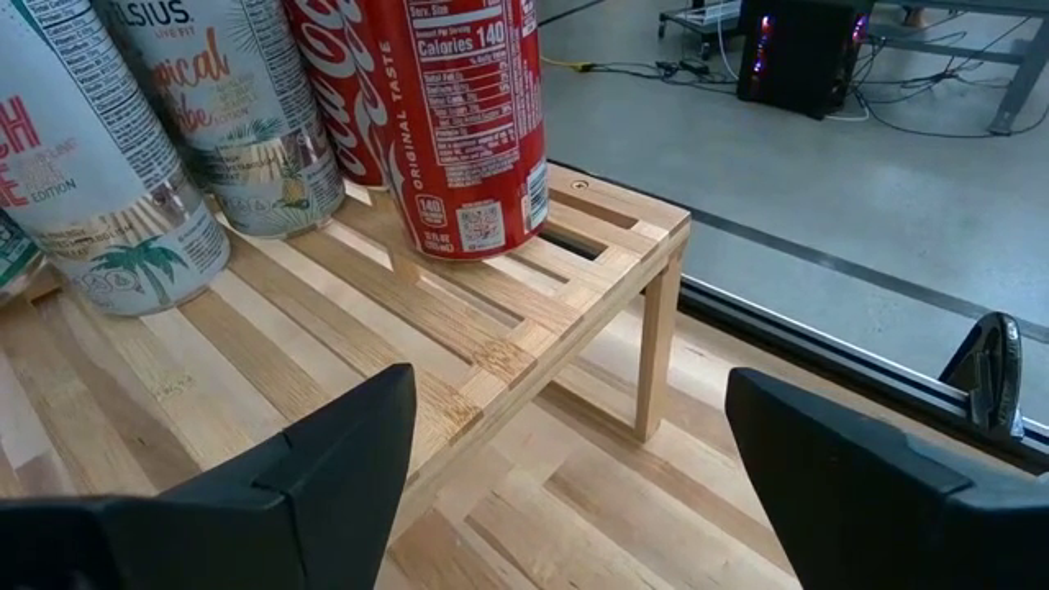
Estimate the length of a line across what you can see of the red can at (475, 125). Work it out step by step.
Real size ~ 5.9 cm
Opposite edges: (377, 132), (541, 121)
Apparent size = sqrt((541 - 377)**2 + (132 - 121)**2) = 164 px
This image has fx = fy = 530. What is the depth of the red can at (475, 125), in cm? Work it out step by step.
Distance from the camera = focal length * real size / apparent size = 530 * 5.9 / 164 = 19.1 cm
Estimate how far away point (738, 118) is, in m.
2.573
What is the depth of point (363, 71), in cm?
17.6
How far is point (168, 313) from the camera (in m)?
0.214
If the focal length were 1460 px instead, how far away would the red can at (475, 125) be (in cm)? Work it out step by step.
Distance from the camera = focal length * real size / apparent size = 1460 * 5.9 / 164 = 52.5 cm
